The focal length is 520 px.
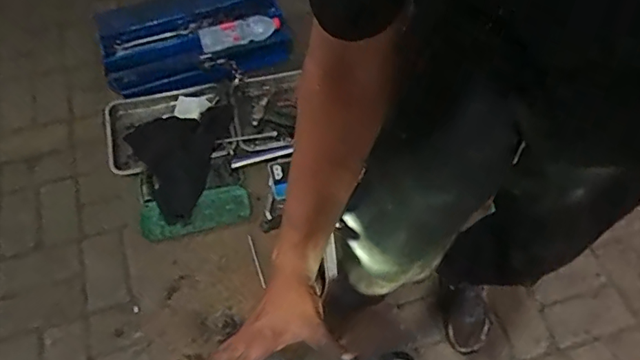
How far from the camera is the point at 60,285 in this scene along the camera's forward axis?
1310mm

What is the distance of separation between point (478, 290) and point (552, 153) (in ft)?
2.082

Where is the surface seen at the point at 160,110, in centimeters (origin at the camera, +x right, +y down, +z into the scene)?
(-47.3, -20.6, 154.7)

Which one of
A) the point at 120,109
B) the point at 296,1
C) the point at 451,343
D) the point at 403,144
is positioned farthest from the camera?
the point at 296,1

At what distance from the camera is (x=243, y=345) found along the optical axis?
558 mm

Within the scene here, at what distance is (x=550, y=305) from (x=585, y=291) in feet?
0.344

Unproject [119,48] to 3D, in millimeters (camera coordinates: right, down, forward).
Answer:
(-561, -369, 1465)

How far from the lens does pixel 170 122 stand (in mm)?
1506

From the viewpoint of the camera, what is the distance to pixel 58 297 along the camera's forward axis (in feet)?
4.349

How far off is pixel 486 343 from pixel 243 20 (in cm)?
109.8

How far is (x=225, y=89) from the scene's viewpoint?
5.191ft

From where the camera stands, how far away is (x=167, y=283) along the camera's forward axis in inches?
52.02

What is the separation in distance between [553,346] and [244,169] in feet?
2.989

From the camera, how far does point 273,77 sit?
1.573 meters

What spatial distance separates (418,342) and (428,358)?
0.142 ft

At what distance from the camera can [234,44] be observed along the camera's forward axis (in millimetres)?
1489

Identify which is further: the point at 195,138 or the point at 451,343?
the point at 195,138

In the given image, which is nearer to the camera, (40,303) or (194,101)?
(40,303)

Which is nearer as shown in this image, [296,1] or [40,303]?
[40,303]

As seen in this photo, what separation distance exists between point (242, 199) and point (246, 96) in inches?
12.43

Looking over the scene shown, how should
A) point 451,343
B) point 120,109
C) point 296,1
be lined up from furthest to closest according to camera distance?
1. point 296,1
2. point 120,109
3. point 451,343

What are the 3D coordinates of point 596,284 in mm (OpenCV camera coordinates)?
(704, 267, 1307)

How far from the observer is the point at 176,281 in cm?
132.6
